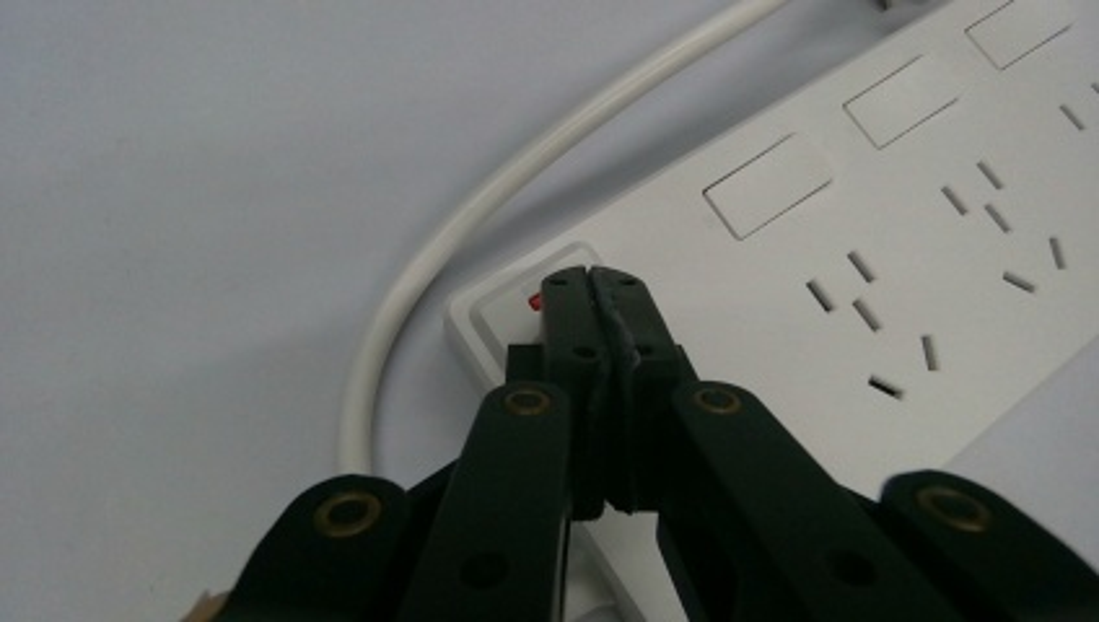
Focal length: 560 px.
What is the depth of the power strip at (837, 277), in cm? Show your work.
Physical size: about 8.4 cm
Endpoints: (748, 123), (944, 462)
Size in the image = sqrt((944 - 748)^2 + (462 - 123)^2) = 392 px
Depth = focal length * physical size / size in the image = 560 * 8.4 / 392 = 12.0 cm
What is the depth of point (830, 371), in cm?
11.7
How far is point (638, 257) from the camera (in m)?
0.118
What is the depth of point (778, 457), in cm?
6.4
